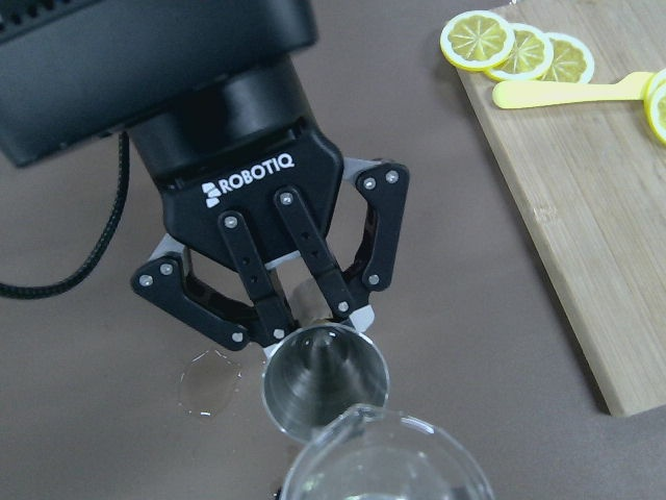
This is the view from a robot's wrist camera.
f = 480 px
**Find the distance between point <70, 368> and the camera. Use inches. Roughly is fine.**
14 in

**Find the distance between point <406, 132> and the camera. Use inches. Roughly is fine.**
16 in

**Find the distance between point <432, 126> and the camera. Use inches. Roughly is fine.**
16 in

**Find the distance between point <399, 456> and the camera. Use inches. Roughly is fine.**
9 in

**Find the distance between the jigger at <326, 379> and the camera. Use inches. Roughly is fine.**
8 in

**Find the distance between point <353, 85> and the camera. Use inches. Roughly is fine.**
16 in

